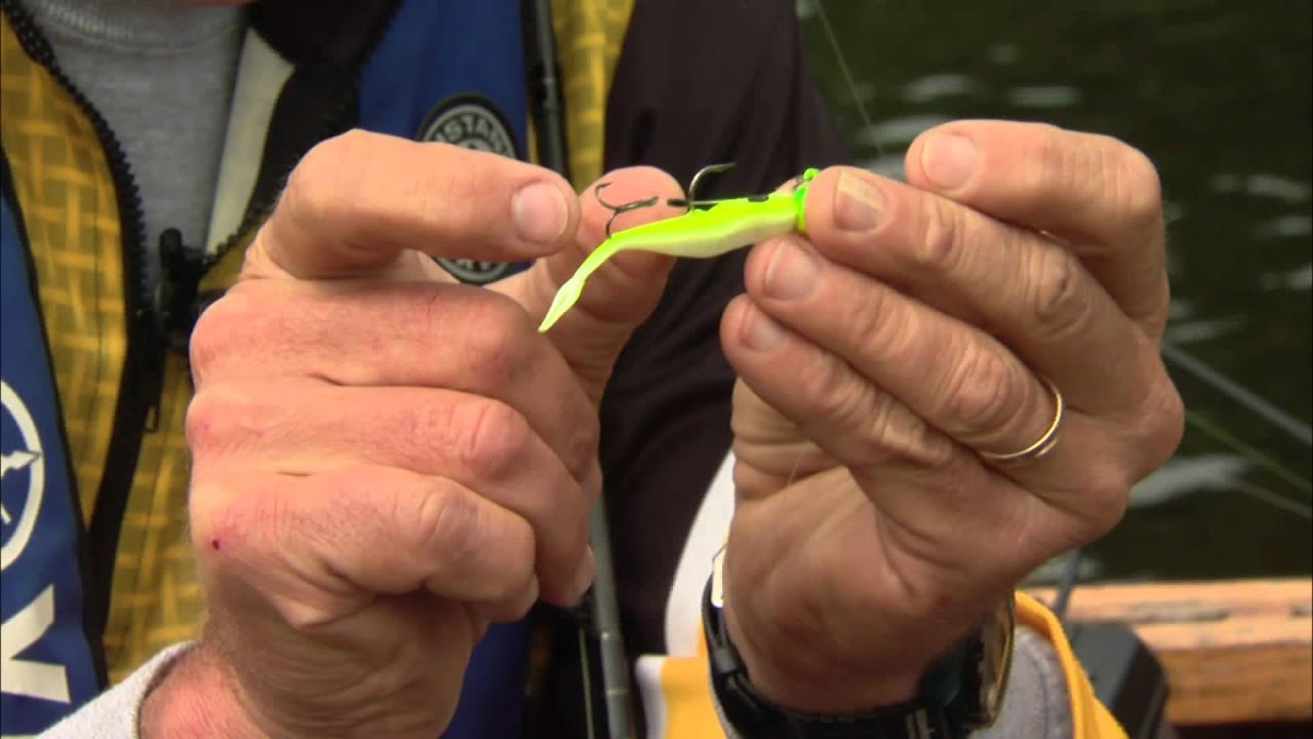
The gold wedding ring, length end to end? 0.021 m
